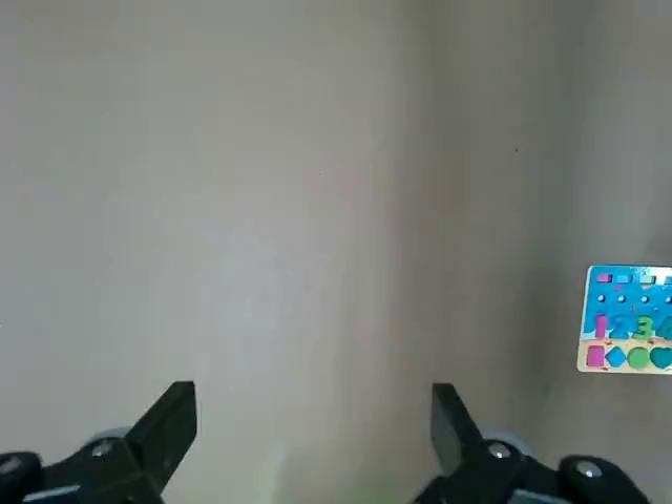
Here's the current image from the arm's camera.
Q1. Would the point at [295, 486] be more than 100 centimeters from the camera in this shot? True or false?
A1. false

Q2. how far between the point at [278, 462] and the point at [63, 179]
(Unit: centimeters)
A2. That's roughly 57.5 centimeters.

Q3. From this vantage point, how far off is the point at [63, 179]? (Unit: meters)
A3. I'd estimate 0.623 meters.

